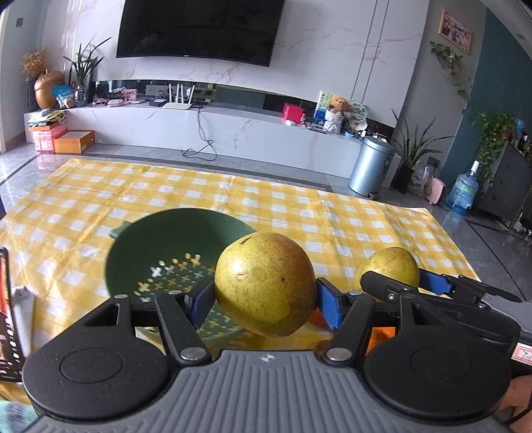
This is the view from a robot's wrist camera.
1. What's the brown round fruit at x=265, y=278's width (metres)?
0.055 meters
